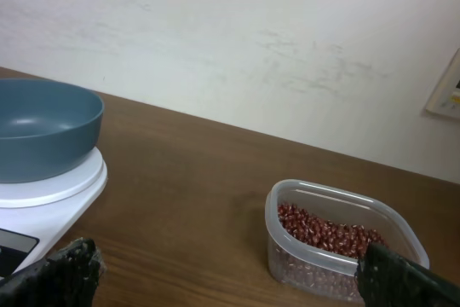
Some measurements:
For the fingers to line up with the bowl at (31, 118), the hand should shift 0.272 m left.
The gripper's remaining advance to be level with the scale at (20, 216) is 0.145 m.
Aligning the TCP with the scale at (20, 216) requires a shift to the left.
